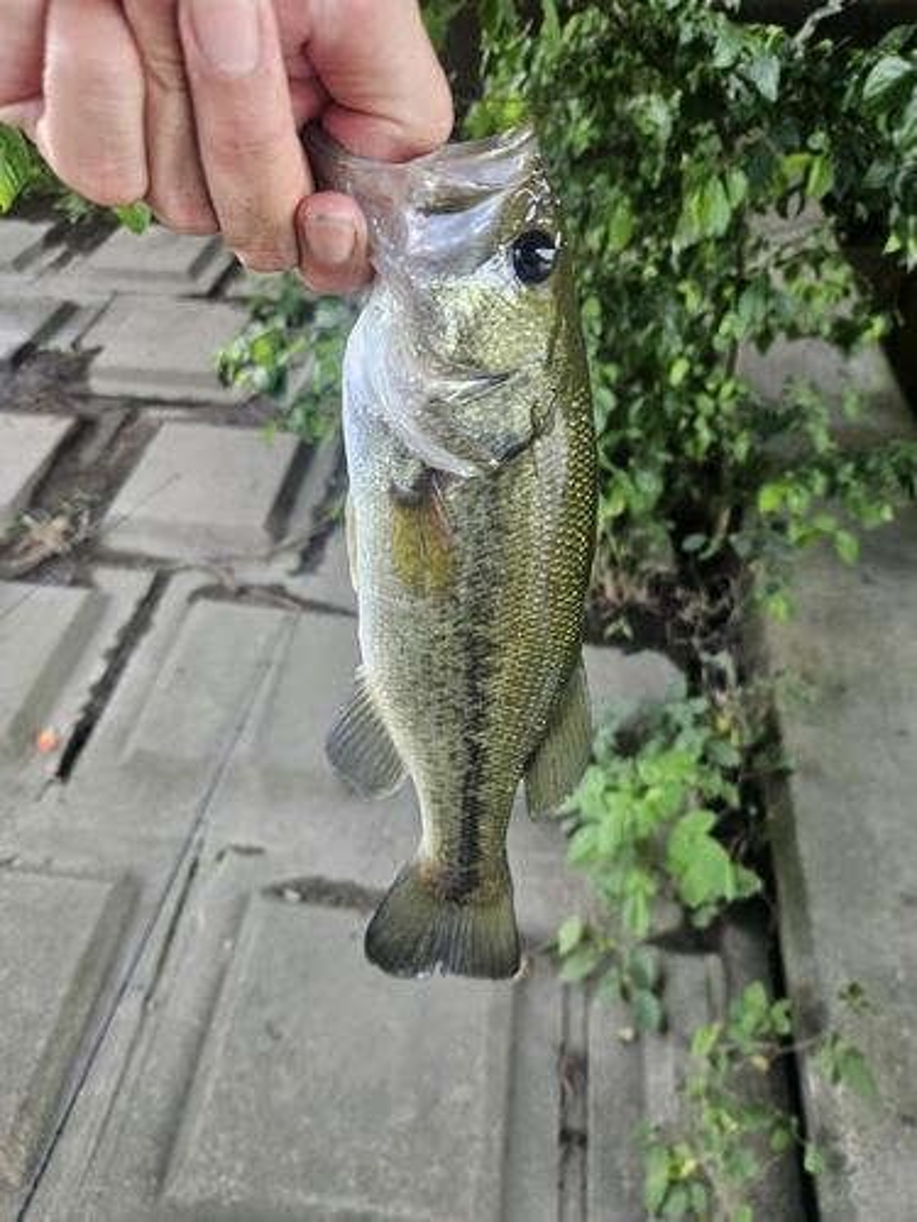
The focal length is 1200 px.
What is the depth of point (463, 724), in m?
0.547
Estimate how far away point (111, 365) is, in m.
1.361
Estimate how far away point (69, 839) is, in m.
0.859
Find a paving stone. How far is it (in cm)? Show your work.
Location: (204, 494)
Edges: (103, 529), (299, 463)
Size in pixels = sqrt((299 - 103)^2 + (529 - 463)^2) = 207 px
True size ≈ 20.0 cm
Distance from the camera = focal length * true size / size in pixels = 1200 * 20.0 / 207 = 115.9 cm
